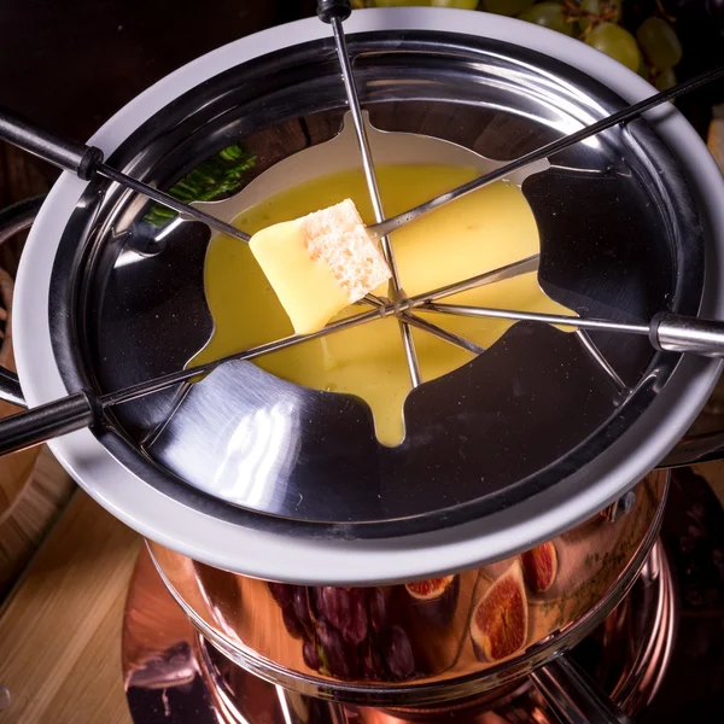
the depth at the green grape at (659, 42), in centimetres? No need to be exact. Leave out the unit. 49
